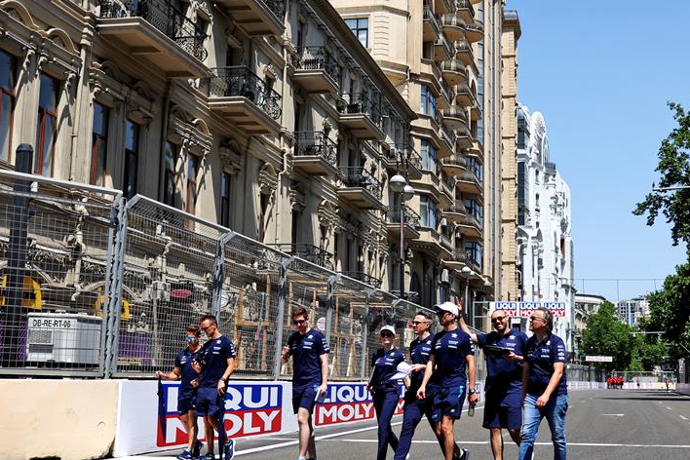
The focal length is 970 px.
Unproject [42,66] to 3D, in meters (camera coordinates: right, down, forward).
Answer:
(-6.23, -3.36, 20.08)

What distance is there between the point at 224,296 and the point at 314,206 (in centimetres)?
2246

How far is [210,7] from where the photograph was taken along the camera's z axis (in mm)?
27923

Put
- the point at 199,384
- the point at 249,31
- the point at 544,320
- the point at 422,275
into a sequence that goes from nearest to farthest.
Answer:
the point at 544,320 < the point at 199,384 < the point at 249,31 < the point at 422,275

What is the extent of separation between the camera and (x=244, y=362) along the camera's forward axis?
632 inches

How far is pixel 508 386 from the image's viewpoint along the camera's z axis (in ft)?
33.2

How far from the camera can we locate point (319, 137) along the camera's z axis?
36.1 meters

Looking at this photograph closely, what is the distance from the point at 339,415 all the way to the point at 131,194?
24.7 feet

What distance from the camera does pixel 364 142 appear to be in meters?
44.7

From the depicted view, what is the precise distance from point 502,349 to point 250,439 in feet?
22.3

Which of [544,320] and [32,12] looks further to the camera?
[32,12]

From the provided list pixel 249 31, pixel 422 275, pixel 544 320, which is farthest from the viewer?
pixel 422 275

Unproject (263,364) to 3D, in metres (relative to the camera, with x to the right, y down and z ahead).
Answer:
(-1.41, 2.34, 16.72)

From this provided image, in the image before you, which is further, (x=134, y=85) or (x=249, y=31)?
(x=249, y=31)

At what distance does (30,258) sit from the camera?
10985 millimetres

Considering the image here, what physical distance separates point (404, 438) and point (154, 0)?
1652 cm

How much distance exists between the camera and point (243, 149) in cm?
3032

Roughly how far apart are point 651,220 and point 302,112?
77.5 ft

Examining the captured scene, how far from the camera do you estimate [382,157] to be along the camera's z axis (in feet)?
157

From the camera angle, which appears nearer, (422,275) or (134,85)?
(134,85)

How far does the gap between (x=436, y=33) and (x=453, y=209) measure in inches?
471

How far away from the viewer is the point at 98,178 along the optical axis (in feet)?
73.1

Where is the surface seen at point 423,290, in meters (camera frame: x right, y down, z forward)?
(4.49, 3.49, 55.12)
